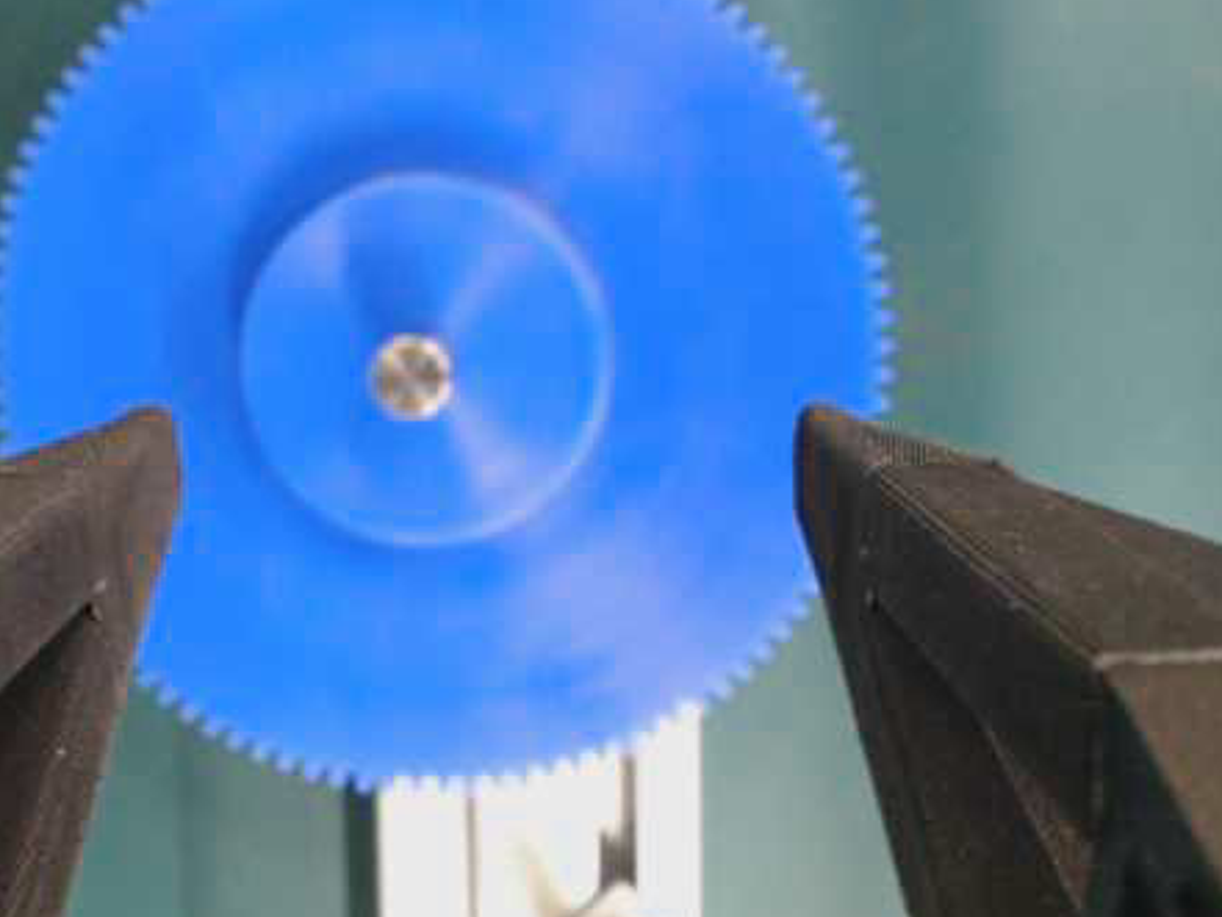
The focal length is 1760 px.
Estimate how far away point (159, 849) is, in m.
0.352
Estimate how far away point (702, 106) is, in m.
0.283
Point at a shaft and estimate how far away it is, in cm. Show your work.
Position in the image: (414, 378)
Edge pixels: (410, 336), (410, 419)
Size in the image = 419 − 336 = 83 px
True size ≈ 1.2 cm
Distance from the camera = focal length × true size / size in the image = 1760 × 1.2 / 83 = 25.4 cm
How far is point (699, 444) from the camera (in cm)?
28.9
